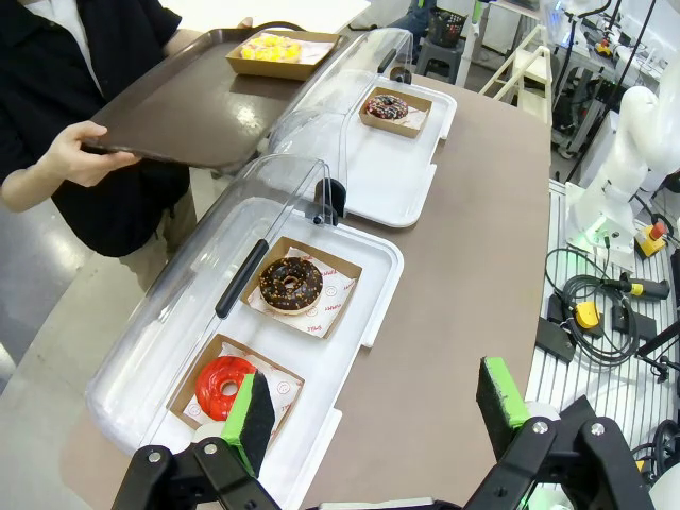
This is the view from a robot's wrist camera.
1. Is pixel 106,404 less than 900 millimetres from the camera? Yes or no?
yes
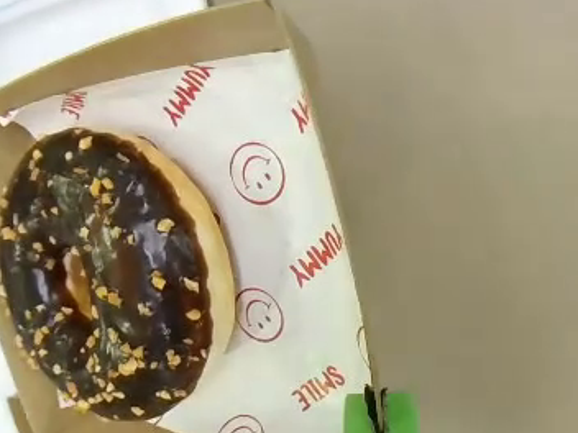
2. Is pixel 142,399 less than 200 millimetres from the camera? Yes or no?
yes
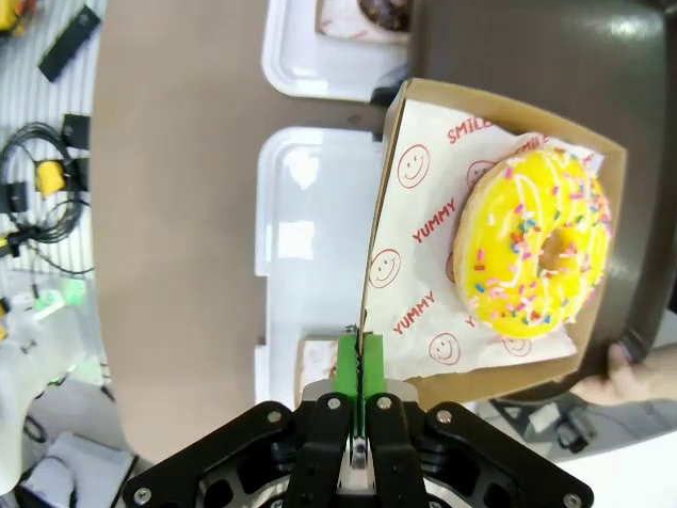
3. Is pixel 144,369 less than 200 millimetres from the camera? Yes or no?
no
